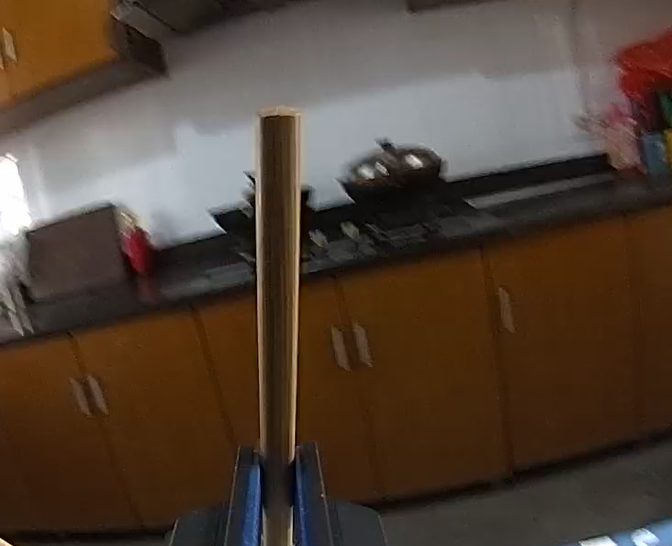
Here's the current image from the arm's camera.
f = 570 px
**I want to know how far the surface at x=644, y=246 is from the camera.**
about 1381 millimeters

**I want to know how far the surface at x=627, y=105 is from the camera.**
about 1784 millimeters

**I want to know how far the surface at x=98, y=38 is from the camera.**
about 1533 millimeters

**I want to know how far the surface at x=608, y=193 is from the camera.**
about 1512 millimeters

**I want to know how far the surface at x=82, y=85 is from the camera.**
about 1698 millimeters

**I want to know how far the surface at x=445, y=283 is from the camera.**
about 1425 millimeters

